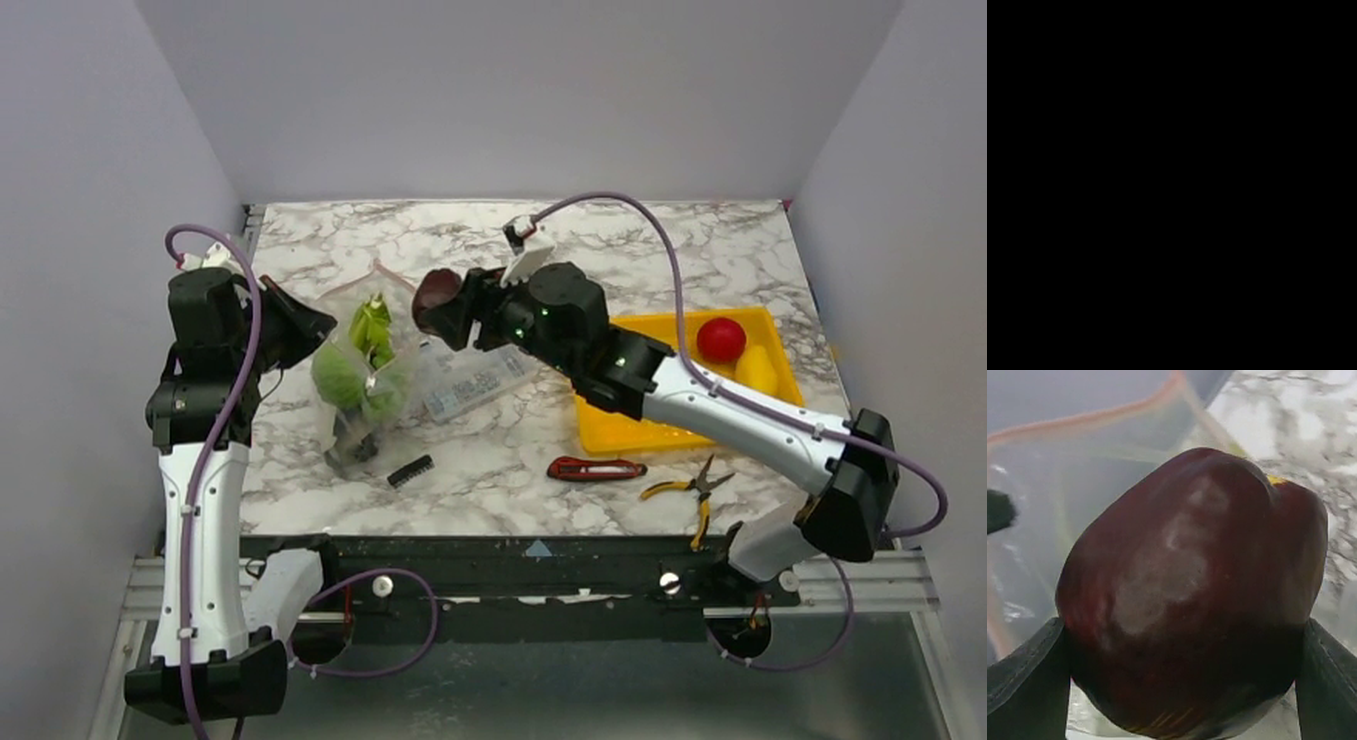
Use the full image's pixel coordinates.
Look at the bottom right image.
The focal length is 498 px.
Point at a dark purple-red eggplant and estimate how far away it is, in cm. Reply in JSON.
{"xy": [1196, 588], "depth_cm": 11.4}
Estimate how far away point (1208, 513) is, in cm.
11.7
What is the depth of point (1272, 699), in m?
0.138
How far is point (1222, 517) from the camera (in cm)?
11.7
